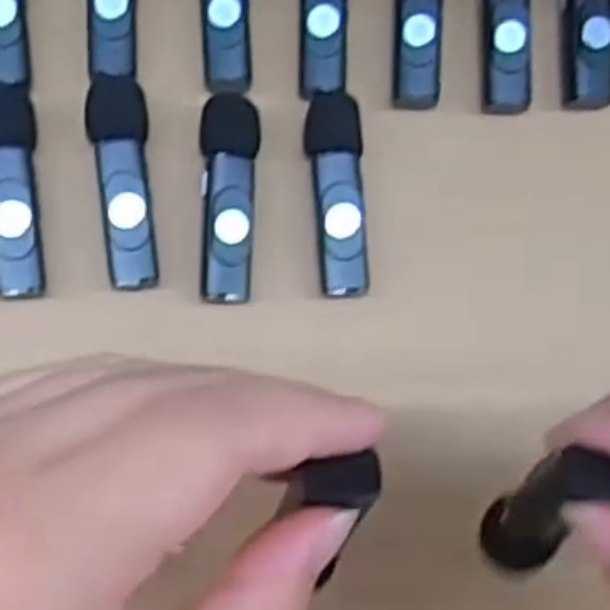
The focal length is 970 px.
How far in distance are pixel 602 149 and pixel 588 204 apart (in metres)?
0.02

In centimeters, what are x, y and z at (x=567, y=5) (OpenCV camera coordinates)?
(8.7, -10.0, 34.0)

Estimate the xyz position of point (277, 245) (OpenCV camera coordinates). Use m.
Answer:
(-0.009, -0.019, 0.310)

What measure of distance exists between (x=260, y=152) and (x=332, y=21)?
48 millimetres

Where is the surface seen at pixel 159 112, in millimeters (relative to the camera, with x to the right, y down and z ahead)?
(-46, -61, 309)

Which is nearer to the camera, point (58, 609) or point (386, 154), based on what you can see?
point (58, 609)

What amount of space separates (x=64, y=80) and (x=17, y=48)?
17mm

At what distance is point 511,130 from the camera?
0.34m

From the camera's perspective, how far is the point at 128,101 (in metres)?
0.31

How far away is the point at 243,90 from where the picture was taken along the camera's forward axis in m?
0.32

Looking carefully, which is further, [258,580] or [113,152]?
[113,152]

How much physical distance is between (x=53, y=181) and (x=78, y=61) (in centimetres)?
4.0

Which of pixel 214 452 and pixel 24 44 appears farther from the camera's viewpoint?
pixel 24 44

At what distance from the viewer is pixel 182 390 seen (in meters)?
0.17

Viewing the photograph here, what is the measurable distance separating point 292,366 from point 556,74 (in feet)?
0.45

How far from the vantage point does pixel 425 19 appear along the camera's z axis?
32.3cm

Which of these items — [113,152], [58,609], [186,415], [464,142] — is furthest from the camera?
[464,142]

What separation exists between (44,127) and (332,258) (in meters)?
0.10

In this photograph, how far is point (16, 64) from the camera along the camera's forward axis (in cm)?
30.2

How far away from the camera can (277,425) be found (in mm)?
168

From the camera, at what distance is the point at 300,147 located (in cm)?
31.5

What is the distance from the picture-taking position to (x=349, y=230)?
1.008ft

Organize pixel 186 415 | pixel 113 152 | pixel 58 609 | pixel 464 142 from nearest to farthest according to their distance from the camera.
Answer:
pixel 58 609 → pixel 186 415 → pixel 113 152 → pixel 464 142
